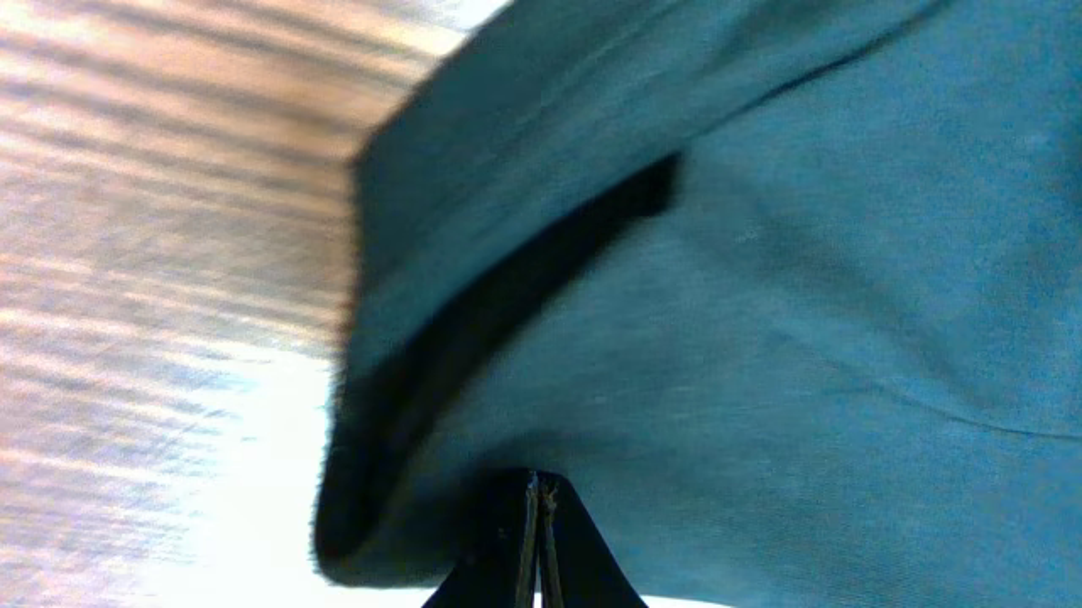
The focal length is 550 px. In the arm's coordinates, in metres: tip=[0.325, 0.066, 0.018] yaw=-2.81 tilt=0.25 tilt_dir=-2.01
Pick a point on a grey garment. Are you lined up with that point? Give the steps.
Grey garment: at (790, 387)
Where the gripper would land: (518, 432)
Gap right in the picture ≈ 0.066 m
Gap up in the picture ≈ 0.005 m
Picture right, in the arm's axes = (cos(yaw), sin(yaw)) = (cos(-2.81), sin(-2.81)) = (-0.946, -0.326)
Picture up, in the arm's axes = (-sin(yaw), cos(yaw)) = (0.326, -0.946)
Move = gap right * picture right + gap up * picture up = 0.066 * (-0.946, -0.326) + 0.005 * (0.326, -0.946) = (-0.061, -0.026) m
Goal = tip + move = (0.325, 0.066) + (-0.061, -0.026) = (0.264, 0.040) m
Length of the move = sqrt((-0.061)^2 + (-0.026)^2) = 0.066 m
Lined up (within 0.02 m)? 0.066 >= 0.02, so no
